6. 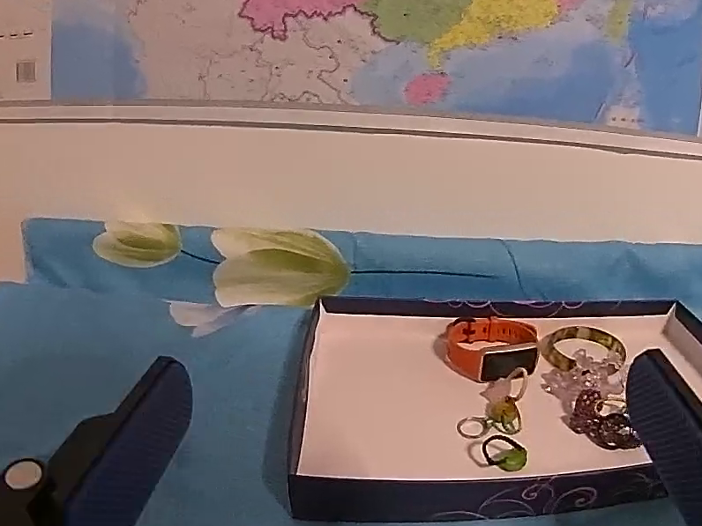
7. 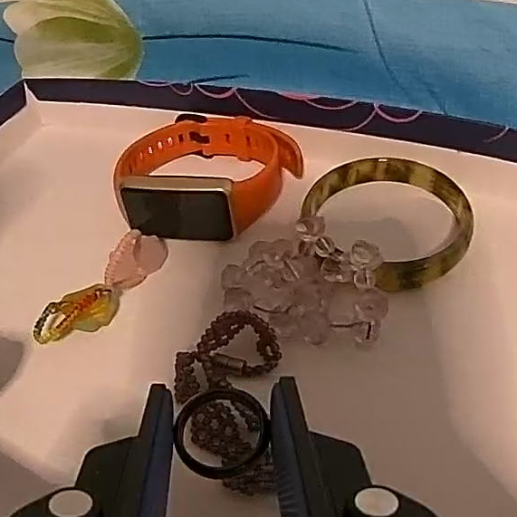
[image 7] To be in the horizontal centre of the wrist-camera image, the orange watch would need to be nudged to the right.
